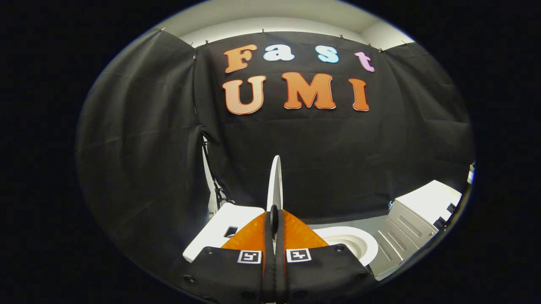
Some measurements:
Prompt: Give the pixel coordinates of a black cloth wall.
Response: (338, 160)

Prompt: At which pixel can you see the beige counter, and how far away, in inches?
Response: Beige counter not found

